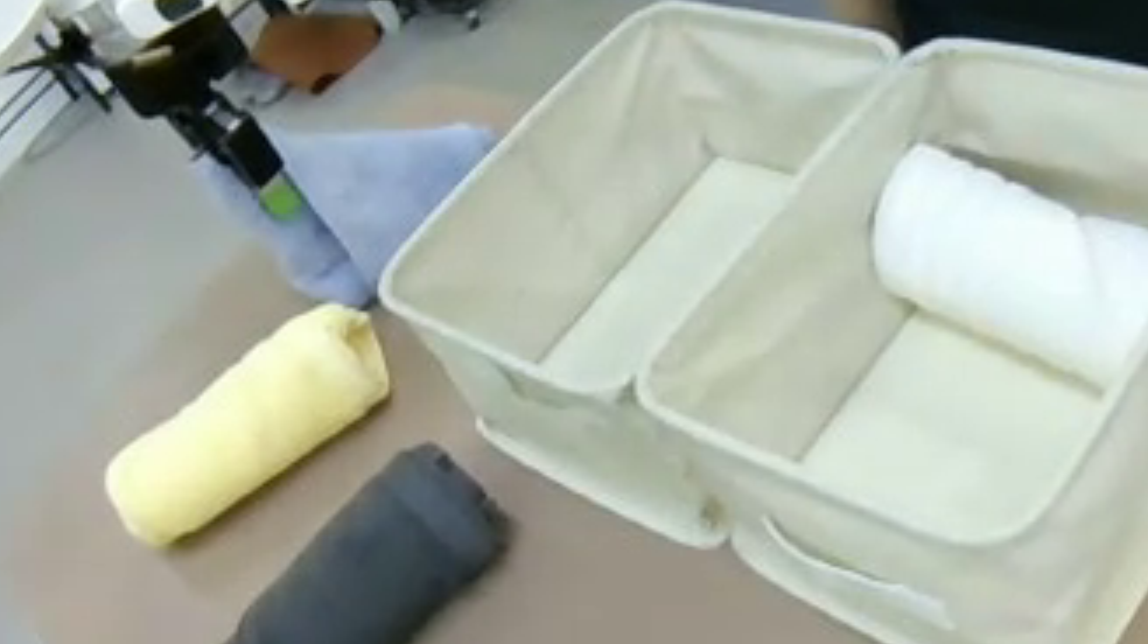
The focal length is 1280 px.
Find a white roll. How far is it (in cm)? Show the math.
Pixel: (1062, 285)
Opposite edges: (987, 338), (1045, 199)
Size in pixels = √((1045 − 987)² + (338 − 199)²) = 151 px
True size ≈ 8.1 cm
Depth = focal length × true size ÷ size in pixels = 1280 × 8.1 ÷ 151 = 68.7 cm
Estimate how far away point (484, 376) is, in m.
0.708
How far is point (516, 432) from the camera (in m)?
0.756
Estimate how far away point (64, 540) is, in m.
0.919
